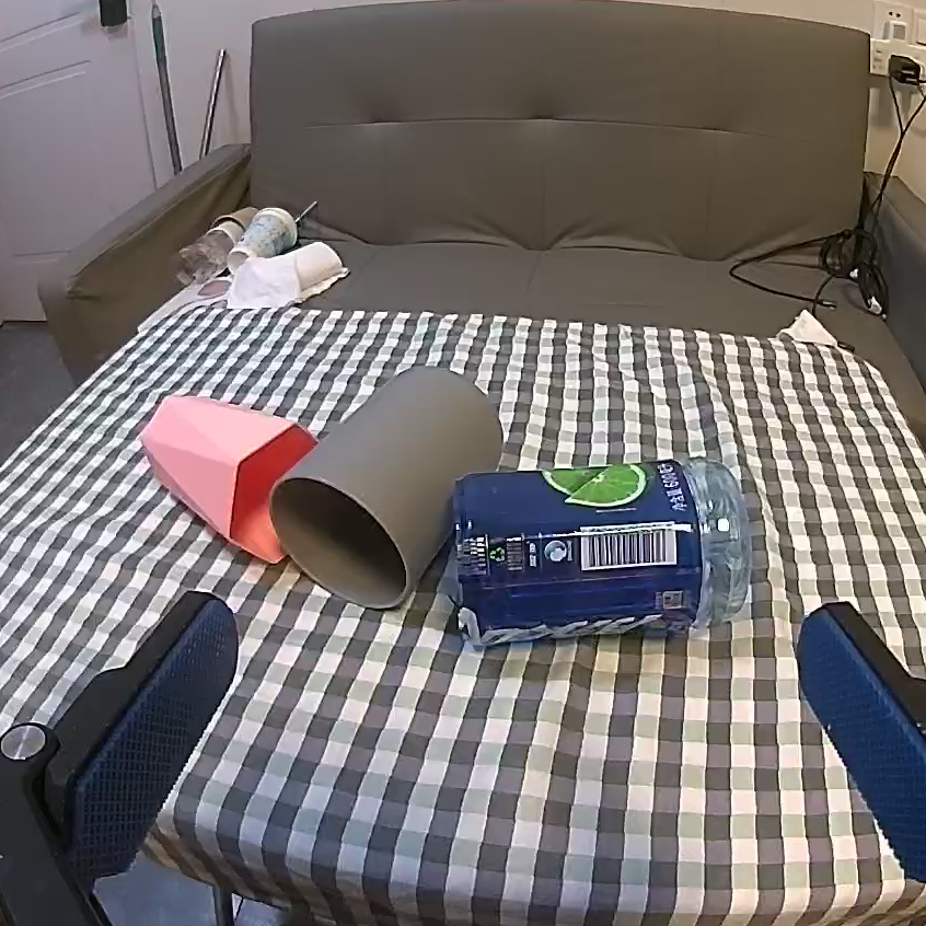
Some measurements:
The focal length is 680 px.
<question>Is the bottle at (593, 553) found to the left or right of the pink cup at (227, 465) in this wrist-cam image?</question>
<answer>right</answer>
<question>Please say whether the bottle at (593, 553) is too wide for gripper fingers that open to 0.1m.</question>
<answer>no</answer>
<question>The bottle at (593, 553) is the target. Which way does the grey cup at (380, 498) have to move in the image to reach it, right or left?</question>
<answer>right</answer>
